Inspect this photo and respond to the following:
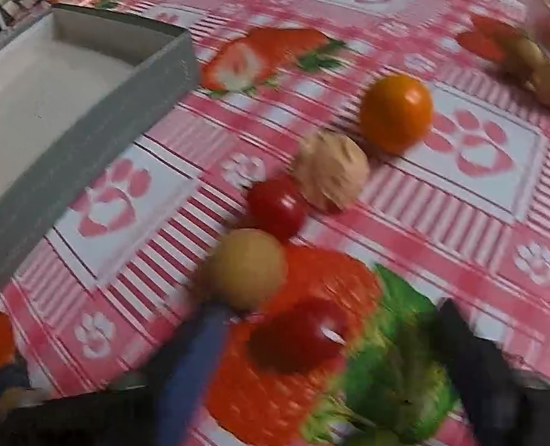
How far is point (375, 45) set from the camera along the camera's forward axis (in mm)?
208

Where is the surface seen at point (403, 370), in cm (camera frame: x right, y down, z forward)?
(4.1, 4.9, 11.0)

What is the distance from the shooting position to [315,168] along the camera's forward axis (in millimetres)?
137

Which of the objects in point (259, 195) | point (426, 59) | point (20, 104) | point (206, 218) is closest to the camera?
point (259, 195)

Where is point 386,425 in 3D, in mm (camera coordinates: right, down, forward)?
(33, 65, 101)

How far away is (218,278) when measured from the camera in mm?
117

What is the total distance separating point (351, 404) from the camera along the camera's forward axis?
0.351 ft

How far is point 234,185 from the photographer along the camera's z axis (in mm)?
161

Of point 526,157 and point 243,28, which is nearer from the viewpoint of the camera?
point 526,157

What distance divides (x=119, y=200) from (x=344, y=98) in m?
0.124

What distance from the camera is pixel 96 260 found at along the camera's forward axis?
14.9 centimetres

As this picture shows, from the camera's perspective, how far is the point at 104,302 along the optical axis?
13.8 centimetres

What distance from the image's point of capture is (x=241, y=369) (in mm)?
119

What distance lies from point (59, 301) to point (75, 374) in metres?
0.034

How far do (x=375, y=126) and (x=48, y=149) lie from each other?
0.468ft

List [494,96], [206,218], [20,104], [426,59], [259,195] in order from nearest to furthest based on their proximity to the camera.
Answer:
1. [259,195]
2. [206,218]
3. [494,96]
4. [426,59]
5. [20,104]

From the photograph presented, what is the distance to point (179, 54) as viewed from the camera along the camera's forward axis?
0.178 metres

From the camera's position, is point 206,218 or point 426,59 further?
point 426,59

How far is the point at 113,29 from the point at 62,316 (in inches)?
7.65

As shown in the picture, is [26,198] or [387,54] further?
[387,54]

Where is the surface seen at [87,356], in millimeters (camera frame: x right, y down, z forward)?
(-75, 52, 127)

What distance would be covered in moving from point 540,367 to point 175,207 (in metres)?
0.159

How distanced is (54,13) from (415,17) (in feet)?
1.030
